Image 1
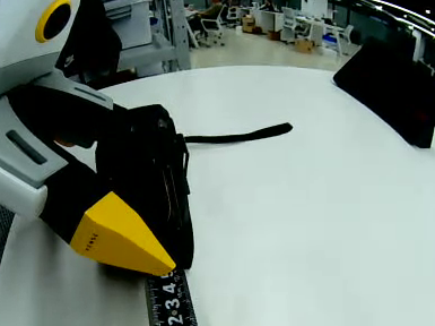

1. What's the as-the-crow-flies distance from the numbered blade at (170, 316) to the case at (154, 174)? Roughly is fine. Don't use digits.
Eight centimetres
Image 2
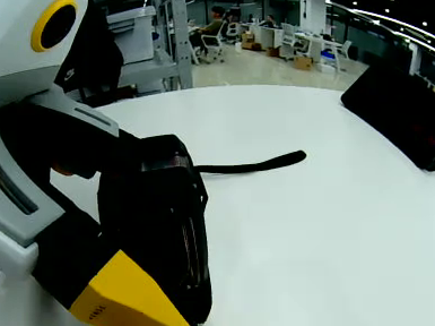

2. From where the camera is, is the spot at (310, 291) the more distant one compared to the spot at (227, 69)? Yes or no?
No
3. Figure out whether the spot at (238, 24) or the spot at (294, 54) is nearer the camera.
The spot at (294, 54)
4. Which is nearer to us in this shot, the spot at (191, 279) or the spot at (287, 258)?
The spot at (191, 279)
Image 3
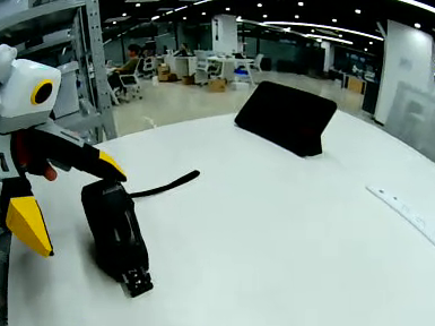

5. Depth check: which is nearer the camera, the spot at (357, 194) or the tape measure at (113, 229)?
The tape measure at (113, 229)
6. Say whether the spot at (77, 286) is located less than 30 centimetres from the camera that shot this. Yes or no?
Yes
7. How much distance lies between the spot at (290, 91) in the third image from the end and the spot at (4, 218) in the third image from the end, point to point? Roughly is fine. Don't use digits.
Forty-five centimetres
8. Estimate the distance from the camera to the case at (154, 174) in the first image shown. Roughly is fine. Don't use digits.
Thirteen centimetres
